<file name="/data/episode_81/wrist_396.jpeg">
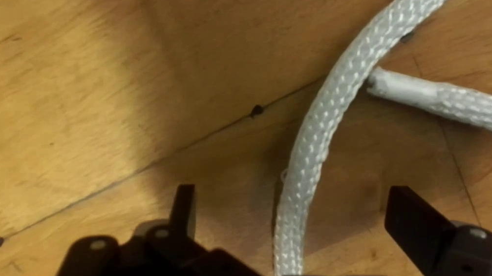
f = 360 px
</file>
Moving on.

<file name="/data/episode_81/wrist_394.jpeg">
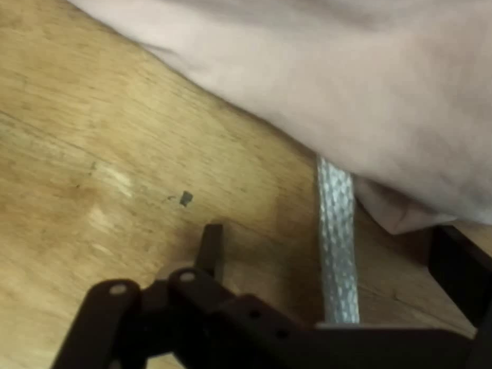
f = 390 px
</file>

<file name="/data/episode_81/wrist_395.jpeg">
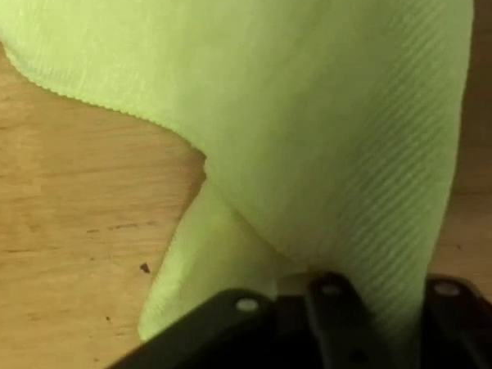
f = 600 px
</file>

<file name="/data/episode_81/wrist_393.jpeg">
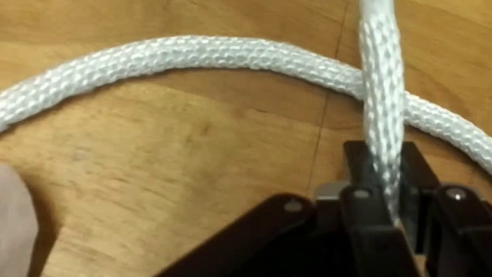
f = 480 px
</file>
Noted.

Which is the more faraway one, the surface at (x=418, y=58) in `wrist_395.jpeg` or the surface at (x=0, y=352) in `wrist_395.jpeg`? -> The surface at (x=0, y=352) in `wrist_395.jpeg`
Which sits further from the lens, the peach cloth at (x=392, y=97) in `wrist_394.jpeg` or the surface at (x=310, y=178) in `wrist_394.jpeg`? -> The surface at (x=310, y=178) in `wrist_394.jpeg`
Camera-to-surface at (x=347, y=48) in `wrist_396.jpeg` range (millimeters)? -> Approx. 155 mm
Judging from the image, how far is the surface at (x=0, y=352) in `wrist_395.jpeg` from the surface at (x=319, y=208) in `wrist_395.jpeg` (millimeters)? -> Approx. 178 mm
